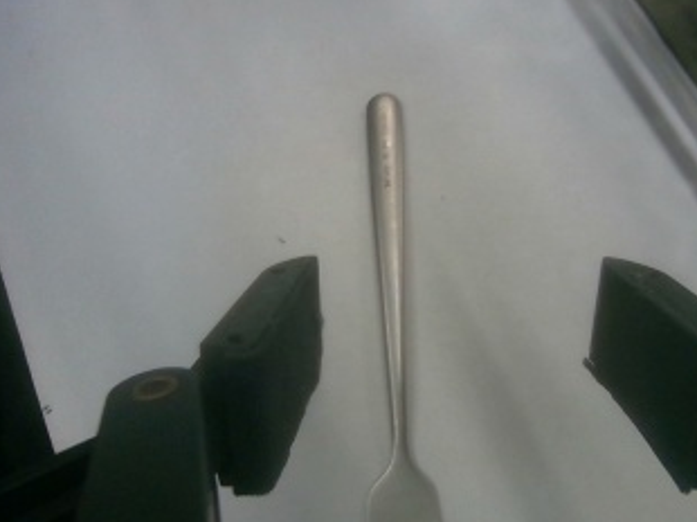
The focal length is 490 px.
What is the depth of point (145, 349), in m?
0.169
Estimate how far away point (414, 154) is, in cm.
18.2
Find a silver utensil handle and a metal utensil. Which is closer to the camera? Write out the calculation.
Silver utensil handle: at (385, 124), depth ≈ 18.4 cm
Metal utensil: at (401, 498), depth ≈ 15.6 cm
Comparison: 15.6 < 18.4
Answer: metal utensil
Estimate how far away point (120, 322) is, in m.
0.171
